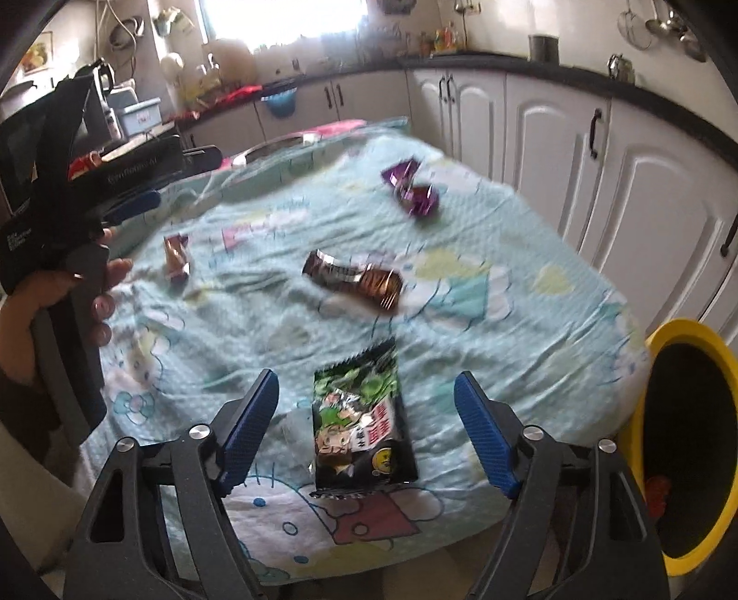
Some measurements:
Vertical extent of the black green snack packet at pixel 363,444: 20 mm.
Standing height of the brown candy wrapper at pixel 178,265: 25 mm.
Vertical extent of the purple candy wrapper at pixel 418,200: 34 mm.
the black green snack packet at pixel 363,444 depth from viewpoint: 112 mm.
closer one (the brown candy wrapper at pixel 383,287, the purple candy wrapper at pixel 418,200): The brown candy wrapper.
